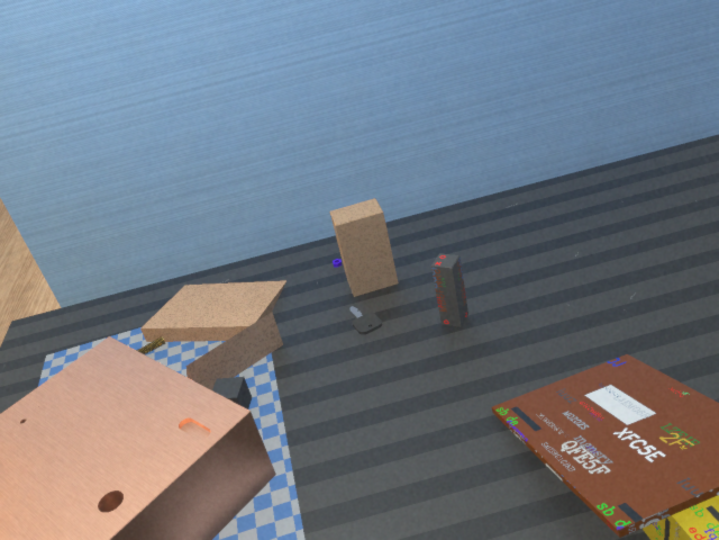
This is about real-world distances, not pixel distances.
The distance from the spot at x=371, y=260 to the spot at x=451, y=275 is 11.8 centimeters.
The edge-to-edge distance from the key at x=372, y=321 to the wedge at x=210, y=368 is 7.3 centimeters.
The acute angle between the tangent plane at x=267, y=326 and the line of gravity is 0°.
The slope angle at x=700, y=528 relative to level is 0°.
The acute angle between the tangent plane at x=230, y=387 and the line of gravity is 90°.
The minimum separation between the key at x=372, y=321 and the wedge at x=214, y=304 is 9.1 centimeters.
